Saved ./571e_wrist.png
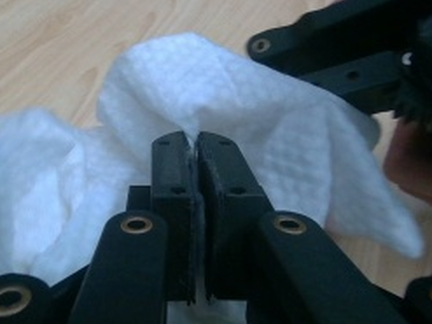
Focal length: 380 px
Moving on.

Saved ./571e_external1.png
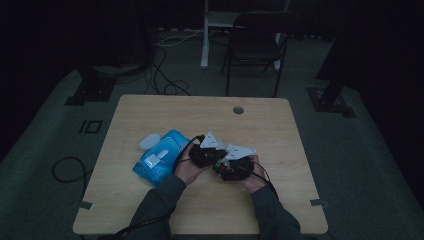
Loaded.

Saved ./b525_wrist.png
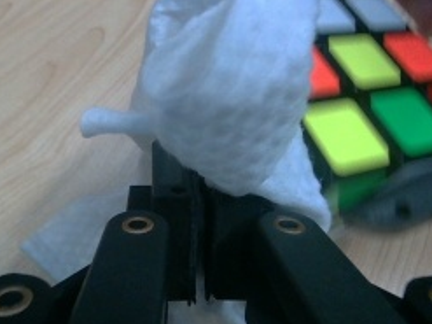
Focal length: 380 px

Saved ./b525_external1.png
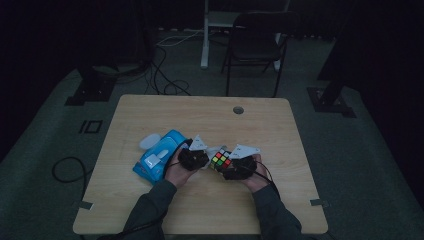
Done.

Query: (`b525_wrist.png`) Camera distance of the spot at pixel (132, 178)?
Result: Approximately 17.9 centimeters
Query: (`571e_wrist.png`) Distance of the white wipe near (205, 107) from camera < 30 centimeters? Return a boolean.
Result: True
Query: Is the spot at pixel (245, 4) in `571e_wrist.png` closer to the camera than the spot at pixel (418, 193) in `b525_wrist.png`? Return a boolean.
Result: False
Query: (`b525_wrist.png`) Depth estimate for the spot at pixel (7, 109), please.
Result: Approximately 18.6 centimeters
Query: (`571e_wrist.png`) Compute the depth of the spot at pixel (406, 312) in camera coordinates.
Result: Approximately 6.4 centimeters
